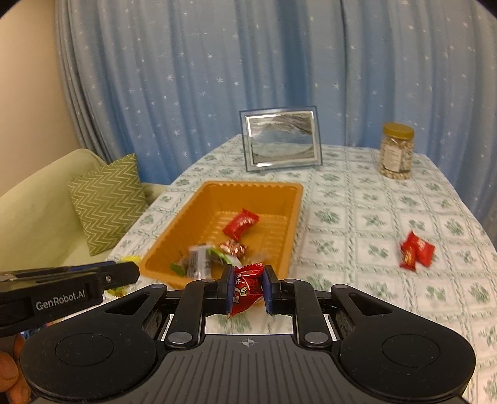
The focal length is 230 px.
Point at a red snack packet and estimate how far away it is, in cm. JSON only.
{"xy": [249, 277], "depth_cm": 12.8}
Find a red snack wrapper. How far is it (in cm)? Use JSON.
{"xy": [245, 219], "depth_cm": 41.9}
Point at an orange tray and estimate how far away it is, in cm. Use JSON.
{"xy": [201, 222], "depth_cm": 45.2}
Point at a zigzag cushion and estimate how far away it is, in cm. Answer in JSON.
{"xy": [107, 197], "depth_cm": 89.3}
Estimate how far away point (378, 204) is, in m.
0.451
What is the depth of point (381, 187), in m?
0.505
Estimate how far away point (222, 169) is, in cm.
68.6
